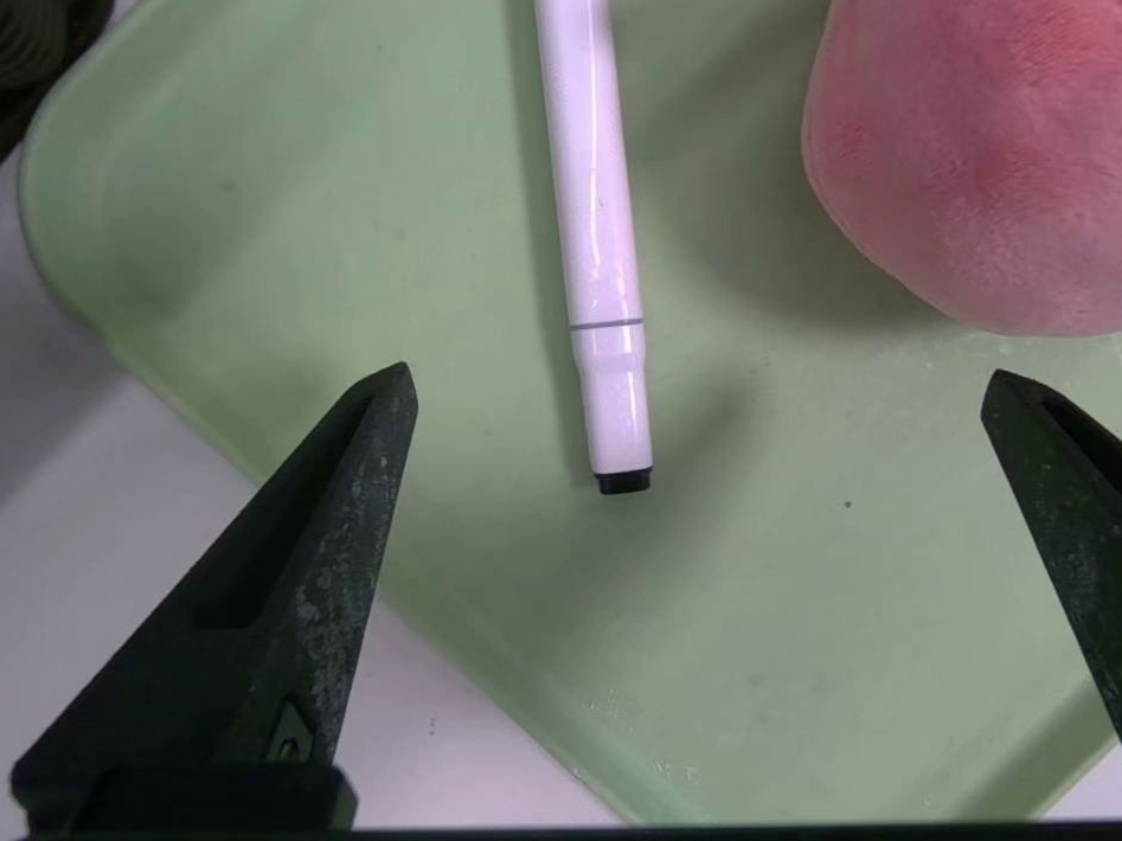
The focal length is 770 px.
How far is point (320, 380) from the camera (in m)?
0.17
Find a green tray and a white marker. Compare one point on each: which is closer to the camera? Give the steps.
Green tray: pixel (769, 637), depth ~ 18.7 cm
White marker: pixel (590, 179), depth ~ 16.0 cm
Comparison: 16.0 < 18.7
Closer to the camera: white marker
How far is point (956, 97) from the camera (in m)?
0.10
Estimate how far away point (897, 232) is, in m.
0.12
